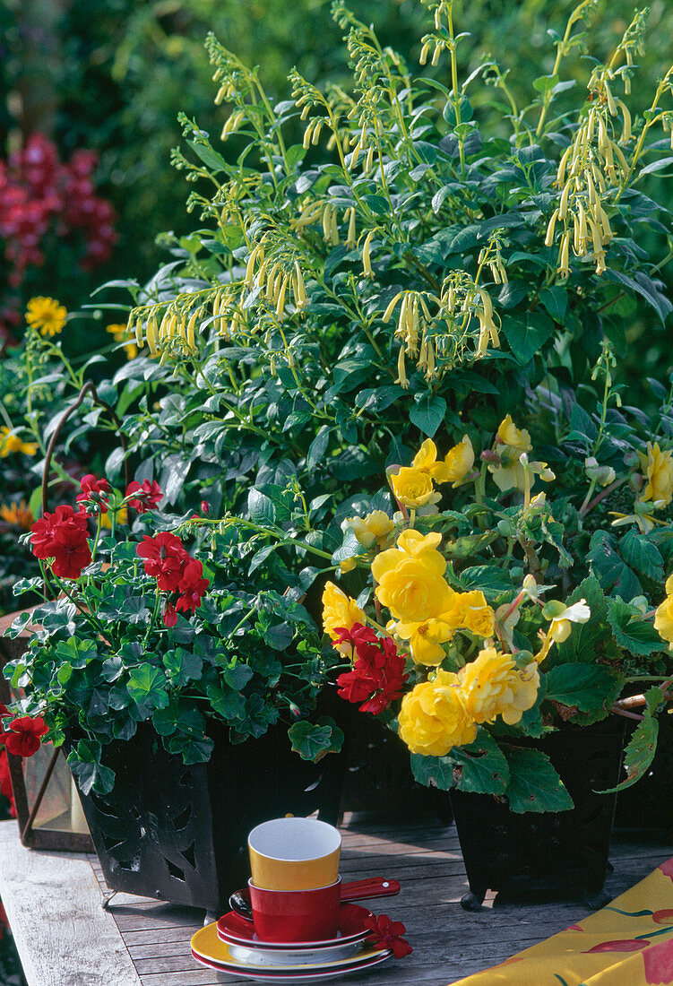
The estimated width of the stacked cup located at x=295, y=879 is 0.08 m.
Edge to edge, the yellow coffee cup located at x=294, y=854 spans 0.08 m.
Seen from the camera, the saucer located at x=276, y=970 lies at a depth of 1.24 m.
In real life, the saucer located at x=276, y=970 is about 0.16 m long.
